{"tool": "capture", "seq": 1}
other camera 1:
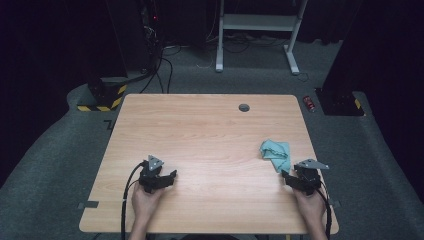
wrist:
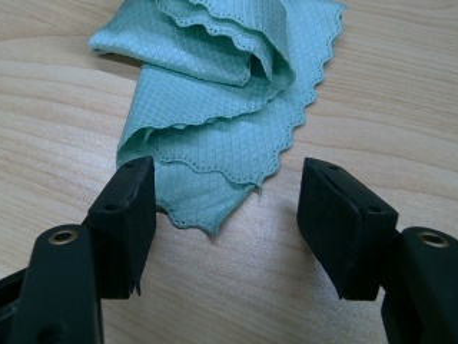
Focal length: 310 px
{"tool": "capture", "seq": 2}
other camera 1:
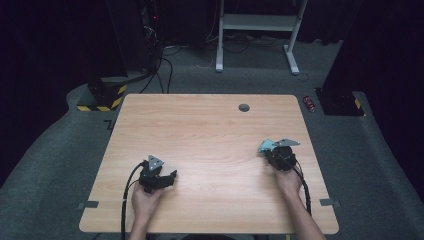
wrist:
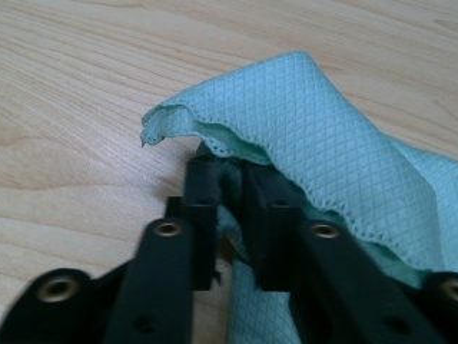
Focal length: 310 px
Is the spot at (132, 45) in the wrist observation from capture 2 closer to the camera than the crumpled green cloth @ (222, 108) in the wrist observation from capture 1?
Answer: No.
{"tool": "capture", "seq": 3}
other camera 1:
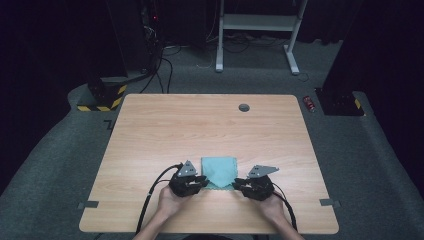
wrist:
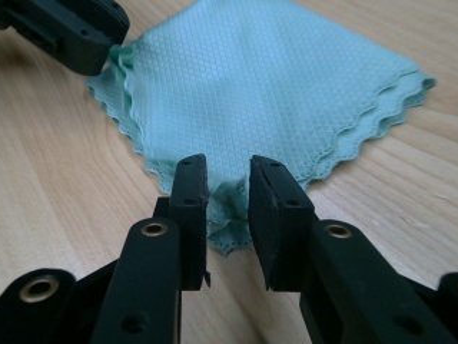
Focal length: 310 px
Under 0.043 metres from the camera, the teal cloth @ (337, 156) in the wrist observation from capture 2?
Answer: No.
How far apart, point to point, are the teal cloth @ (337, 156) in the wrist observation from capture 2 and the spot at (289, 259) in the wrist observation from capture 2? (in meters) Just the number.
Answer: 0.030
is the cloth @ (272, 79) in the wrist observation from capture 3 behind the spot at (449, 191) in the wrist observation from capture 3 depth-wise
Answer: Yes.
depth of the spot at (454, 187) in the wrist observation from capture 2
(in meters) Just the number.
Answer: 0.121
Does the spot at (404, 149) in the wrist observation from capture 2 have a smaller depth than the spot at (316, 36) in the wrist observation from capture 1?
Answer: Yes.
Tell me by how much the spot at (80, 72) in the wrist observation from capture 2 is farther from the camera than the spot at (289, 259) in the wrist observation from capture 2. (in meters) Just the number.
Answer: 0.067
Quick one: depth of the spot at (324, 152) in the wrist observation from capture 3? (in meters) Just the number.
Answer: 0.132
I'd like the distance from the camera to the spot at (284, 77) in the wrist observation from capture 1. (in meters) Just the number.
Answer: 0.134
